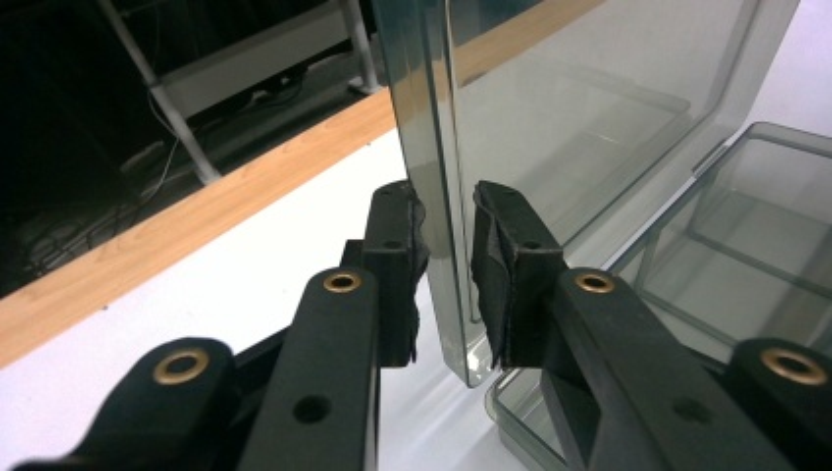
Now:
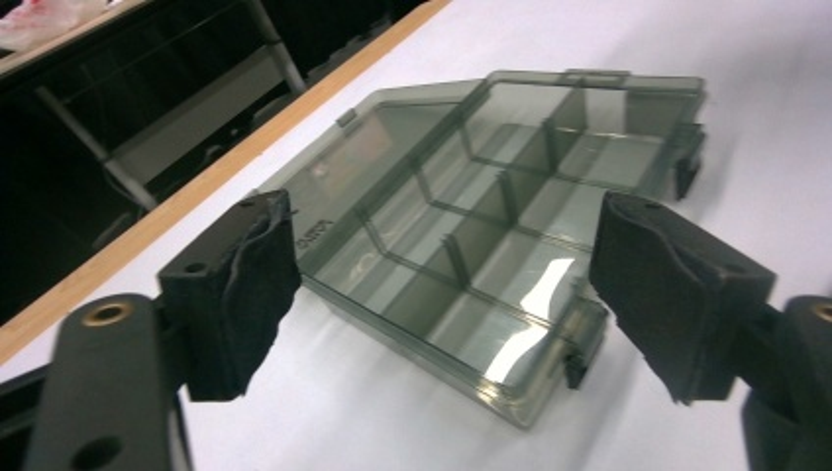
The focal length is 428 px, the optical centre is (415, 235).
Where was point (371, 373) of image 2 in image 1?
out of view
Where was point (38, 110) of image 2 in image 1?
[93, 18]
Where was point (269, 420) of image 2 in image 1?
out of view
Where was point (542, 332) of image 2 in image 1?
out of view
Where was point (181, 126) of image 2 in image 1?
[235, 65]
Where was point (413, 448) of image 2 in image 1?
out of view
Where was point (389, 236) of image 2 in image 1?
hidden
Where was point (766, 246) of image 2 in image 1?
out of view
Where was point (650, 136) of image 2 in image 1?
out of view
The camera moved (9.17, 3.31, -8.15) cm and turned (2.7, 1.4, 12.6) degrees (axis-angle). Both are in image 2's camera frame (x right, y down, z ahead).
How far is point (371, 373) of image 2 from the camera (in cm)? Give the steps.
In image 1: out of view, so can't triangulate
Estimated depth ~ 20.7 cm
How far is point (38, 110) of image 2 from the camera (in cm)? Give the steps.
In image 1: (93, 18)
Lens distortion: small
Without the rotation = (93, 18) rotated by (-2.7, -1.4, -12.6) degrees = (45, 114)
Disparity in x = 45 - 38 = 7 px, too small to triangulate
Estimated depth ~ 127.6 cm
